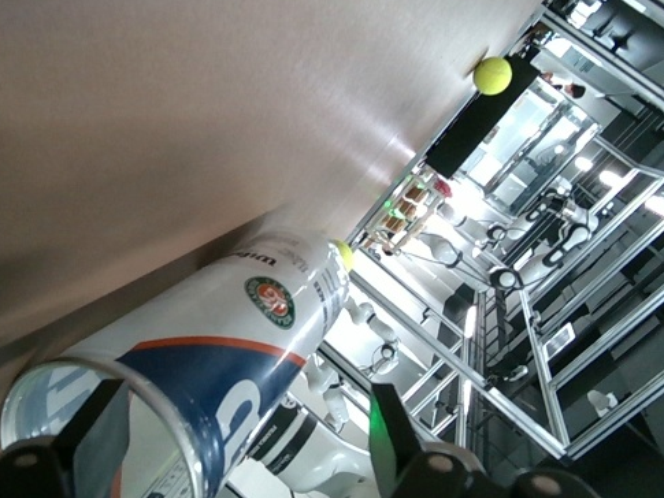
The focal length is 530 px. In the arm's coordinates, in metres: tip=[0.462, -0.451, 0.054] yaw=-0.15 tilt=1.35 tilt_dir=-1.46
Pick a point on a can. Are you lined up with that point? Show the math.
Can: at (212, 352)
Going straight down, the gripper lands at: (205, 381)
Offset right in the picture ≈ 0.007 m
Offset up in the picture ≈ -0.009 m, after correcting for the viewing angle (in raw pixels, the point is above the landing spot)
Picture right, in the arm's axes = (cos(yaw), sin(yaw)) = (cos(-0.15), sin(-0.15)) = (0.989, -0.149)
Picture up, in the arm's axes = (-sin(yaw), cos(yaw)) = (0.149, 0.989)
Move = offset right · picture right + offset up · picture up = 0.007 · (0.989, -0.149) + (-0.009) · (0.149, 0.989) = (0.006, -0.010) m
Goal = tip + move = (0.462, -0.451) + (0.006, -0.010) = (0.468, -0.461) m
Length of the move = √(0.006² + (-0.010)²) = 0.012 m
Lined up (within 0.02 m)? 0.012 < 0.02, so yes
